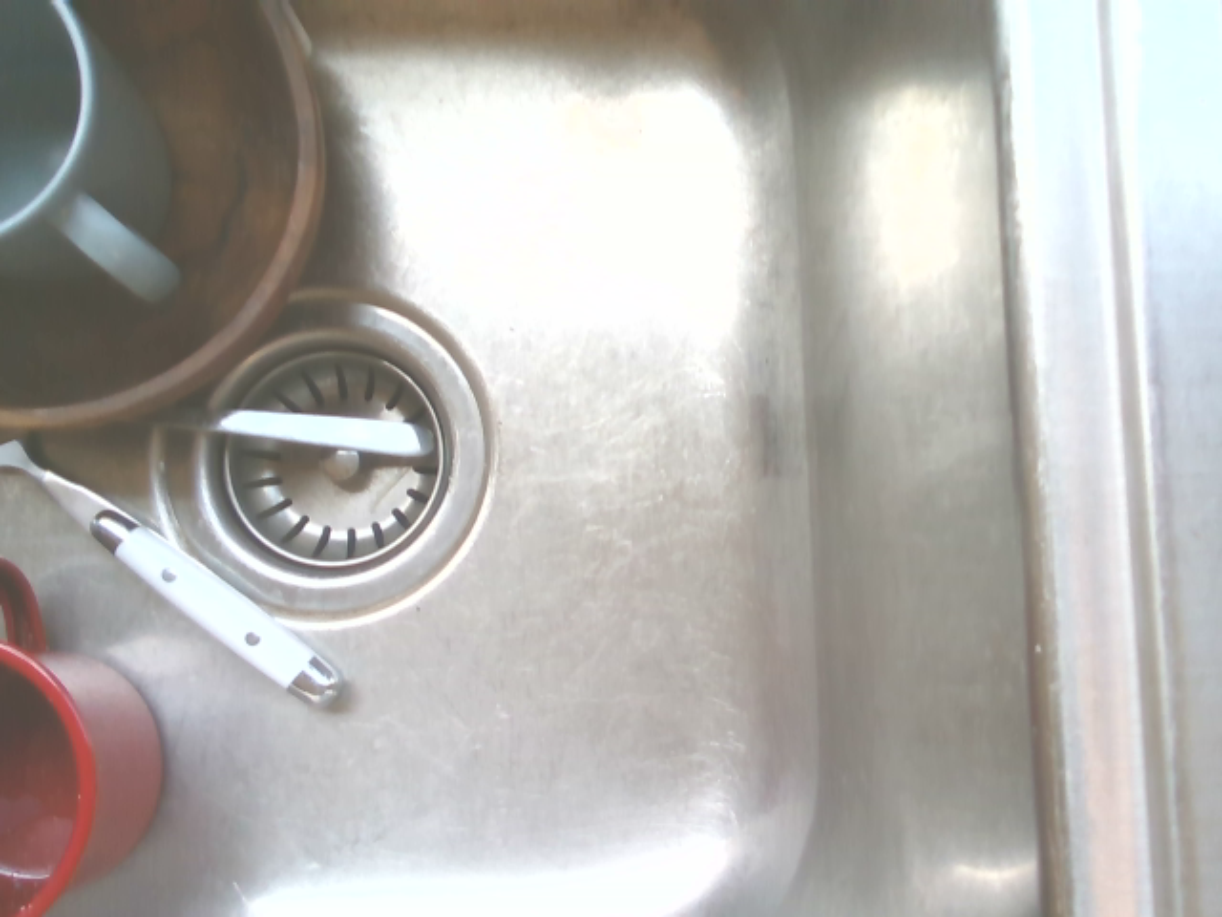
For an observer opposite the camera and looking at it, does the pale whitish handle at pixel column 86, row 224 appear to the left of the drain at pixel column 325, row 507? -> No
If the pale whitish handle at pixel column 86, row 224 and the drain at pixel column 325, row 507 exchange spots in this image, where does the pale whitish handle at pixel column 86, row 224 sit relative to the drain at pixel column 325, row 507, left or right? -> Right
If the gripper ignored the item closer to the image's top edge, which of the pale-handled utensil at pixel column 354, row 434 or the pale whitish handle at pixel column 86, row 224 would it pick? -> The pale-handled utensil
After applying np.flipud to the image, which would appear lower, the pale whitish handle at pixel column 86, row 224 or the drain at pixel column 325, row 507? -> The pale whitish handle
